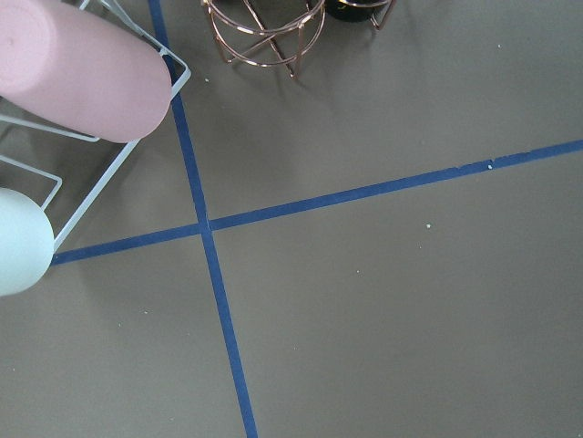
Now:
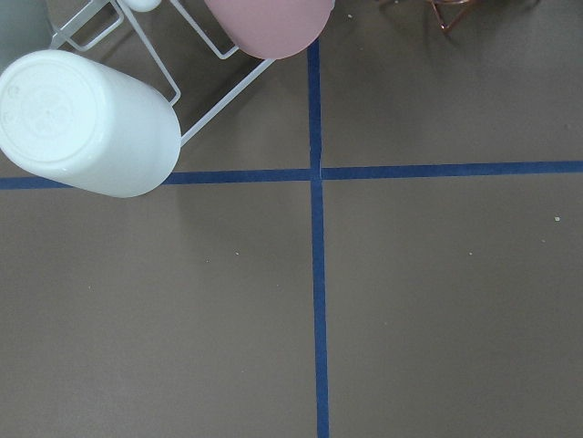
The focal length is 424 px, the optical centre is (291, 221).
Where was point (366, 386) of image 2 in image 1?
[288, 409]
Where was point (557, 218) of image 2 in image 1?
[427, 225]
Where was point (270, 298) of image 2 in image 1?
[184, 348]
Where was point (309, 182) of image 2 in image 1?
[200, 235]
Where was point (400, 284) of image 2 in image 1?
[300, 311]
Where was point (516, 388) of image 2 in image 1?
[421, 383]
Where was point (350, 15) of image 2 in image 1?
[207, 80]
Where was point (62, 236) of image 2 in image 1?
out of view
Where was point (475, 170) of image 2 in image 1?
[346, 196]
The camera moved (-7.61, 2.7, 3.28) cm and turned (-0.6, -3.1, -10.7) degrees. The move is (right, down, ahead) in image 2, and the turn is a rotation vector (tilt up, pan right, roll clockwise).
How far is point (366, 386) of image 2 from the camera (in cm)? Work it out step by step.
In image 1: (288, 409)
Lens distortion: small
With the camera's turn undone = (288, 409) rotated by (0.6, 3.1, 10.7) degrees = (277, 402)
Shift in x = 277 − 366 = -89 px
Pixels from centre = 277 − 291 = -14 px
Depth = (focal length × move right − pixels from centre × move ahead) / shift = (424 × (-7.61) − (-14) × 3.28) / (-89) = (-3226.64 − (-45.92)) / (-89) = -3180.72 / (-89) = 35.7 cm
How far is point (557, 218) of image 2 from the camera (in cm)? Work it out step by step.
In image 1: (427, 225)
Lens distortion: small
With the camera's turn undone = (427, 225) rotated by (0.6, 3.1, 10.7) degrees = (450, 248)
Shift in x = 450 − 557 = -107 px
Pixels from centre = 450 − 291 = 159 px
Depth = (focal length × move right − pixels from centre × move ahead) / shift = (424 × (-7.61) − 159 × 3.28) / (-107) = (-3226.64 − 521.52) / (-107) = -3748.16 / (-107) = 35.0 cm
